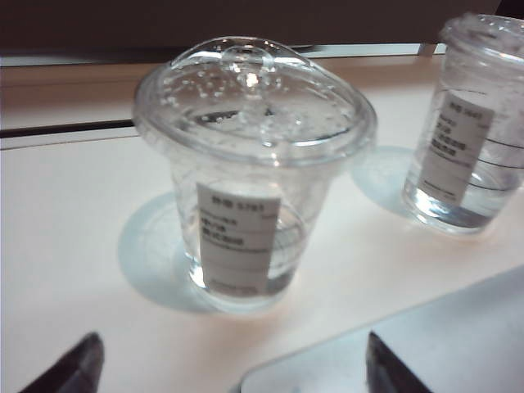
Query: Would nudging the camera leftward bring the laptop seen at (x=458, y=336) closer to the middle of the view?
Result: No
Query: Sweeping a vertical line from the image's left edge toward its right, would it reach the laptop seen at (x=458, y=336) before the coffee cup seen at (x=250, y=172)?
Result: No
